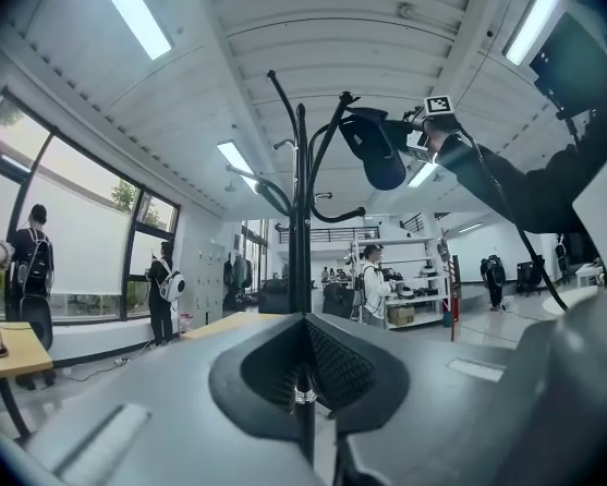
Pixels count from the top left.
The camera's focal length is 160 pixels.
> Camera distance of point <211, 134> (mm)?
1673 mm.
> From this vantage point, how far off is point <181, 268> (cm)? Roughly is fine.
266 cm.
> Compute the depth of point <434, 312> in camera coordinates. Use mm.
2934 mm.
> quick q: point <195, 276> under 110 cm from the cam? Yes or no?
No.
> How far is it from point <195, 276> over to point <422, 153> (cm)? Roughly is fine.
330 cm.
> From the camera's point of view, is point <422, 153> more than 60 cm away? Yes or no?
No.
